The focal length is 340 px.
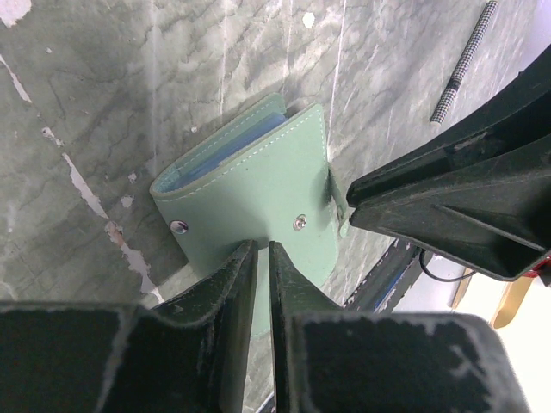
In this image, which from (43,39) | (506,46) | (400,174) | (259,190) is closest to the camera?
(43,39)

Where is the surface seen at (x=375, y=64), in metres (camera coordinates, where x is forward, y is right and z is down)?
(0.204, 0.062, -0.088)

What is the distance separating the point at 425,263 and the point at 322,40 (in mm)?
364

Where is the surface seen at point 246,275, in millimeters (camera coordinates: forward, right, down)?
(122, -10, 24)

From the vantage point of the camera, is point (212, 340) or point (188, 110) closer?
point (212, 340)

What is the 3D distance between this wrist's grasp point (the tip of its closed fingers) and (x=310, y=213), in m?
0.028

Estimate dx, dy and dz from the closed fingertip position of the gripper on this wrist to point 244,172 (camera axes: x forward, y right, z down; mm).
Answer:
(-23, -13, -32)

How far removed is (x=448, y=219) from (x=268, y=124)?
0.092 meters

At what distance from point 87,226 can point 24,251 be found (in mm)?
18

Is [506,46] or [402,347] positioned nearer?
[402,347]

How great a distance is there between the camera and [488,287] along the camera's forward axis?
0.823m

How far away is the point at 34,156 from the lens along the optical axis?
92 mm

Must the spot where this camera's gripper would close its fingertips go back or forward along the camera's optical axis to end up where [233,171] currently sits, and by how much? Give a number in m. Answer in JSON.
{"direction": "back", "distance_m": 0.026}

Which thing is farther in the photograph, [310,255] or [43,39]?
[310,255]

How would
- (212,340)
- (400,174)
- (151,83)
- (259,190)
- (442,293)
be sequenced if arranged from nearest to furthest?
(212,340) → (151,83) → (259,190) → (400,174) → (442,293)

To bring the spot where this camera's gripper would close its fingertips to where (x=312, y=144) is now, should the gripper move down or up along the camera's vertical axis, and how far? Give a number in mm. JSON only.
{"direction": "up", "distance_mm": 47}

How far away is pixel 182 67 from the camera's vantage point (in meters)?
0.115

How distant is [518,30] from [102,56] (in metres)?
0.524

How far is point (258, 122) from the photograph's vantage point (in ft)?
0.474

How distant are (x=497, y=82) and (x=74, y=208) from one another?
19.96 inches

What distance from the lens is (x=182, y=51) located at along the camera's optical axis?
113 millimetres

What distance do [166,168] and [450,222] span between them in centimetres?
12.5

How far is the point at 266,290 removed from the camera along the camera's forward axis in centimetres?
16.9

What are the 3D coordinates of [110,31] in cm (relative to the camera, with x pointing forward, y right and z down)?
(9.6, -4.7, -5.1)

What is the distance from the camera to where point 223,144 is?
0.135 metres

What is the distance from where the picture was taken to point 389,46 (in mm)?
209

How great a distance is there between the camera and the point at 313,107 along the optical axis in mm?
143
